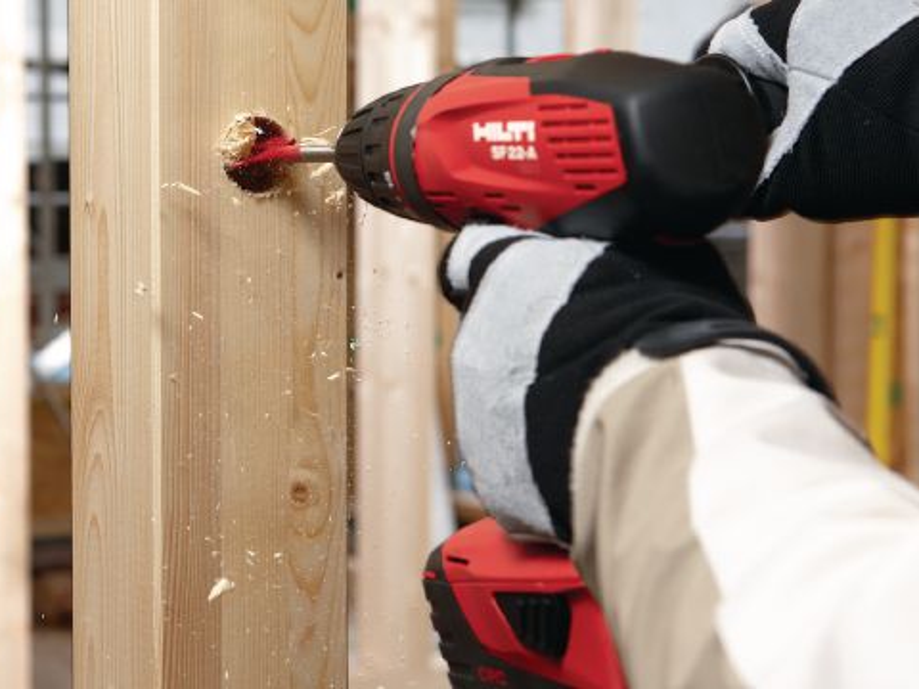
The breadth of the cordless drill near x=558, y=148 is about 3.2 in.
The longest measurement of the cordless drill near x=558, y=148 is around 9.6 in.
